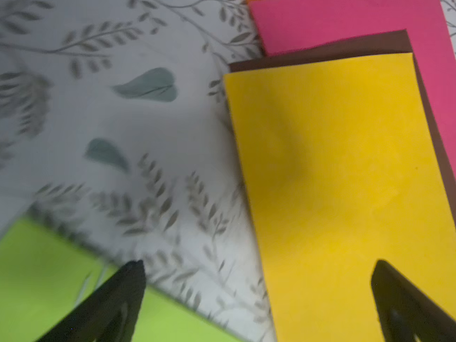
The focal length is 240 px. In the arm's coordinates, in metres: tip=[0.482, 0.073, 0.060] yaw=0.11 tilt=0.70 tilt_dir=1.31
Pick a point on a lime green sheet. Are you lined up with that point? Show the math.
Lime green sheet: at (36, 275)
Spot straight below the gripper: (235, 247)
Error right in the image ≈ -0.091 m
Error up in the image ≈ -0.005 m
Image right, in the arm's axes = (cos(yaw), sin(yaw)) = (cos(0.11), sin(0.11)) = (0.994, 0.110)
Image up, in the arm's axes = (-sin(yaw), cos(yaw)) = (-0.110, 0.994)
Move = error right × image right + error up × image up = -0.091 × (0.994, 0.110) + (-0.005) × (-0.110, 0.994) = (-0.090, -0.015) m
Goal = tip + move = (0.482, 0.073) + (-0.090, -0.015) = (0.392, 0.058) m
Distance to move = √((-0.090)² + (-0.015)²) = 0.091 m
Lined up (within 0.02 m)? 0.091 ≥ 0.02, so no
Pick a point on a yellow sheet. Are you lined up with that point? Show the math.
Yellow sheet: at (348, 199)
Spot straight below the gripper: (235, 247)
Error right in the image ≈ 0.072 m
Error up in the image ≈ 0.022 m
Image right, in the arm's axes = (cos(yaw), sin(yaw)) = (cos(0.11), sin(0.11)) = (0.994, 0.110)
Image up, in the arm's axes = (-sin(yaw), cos(yaw)) = (-0.110, 0.994)
Move = error right × image right + error up × image up = 0.072 × (0.994, 0.110) + 0.022 × (-0.110, 0.994) = (0.069, 0.030) m
Goal = tip + move = (0.482, 0.073) + (0.069, 0.030) = (0.551, 0.103) m
Distance to move = √(0.069² + 0.030²) = 0.075 m
Lined up (within 0.02 m)? 0.075 ≥ 0.02, so no
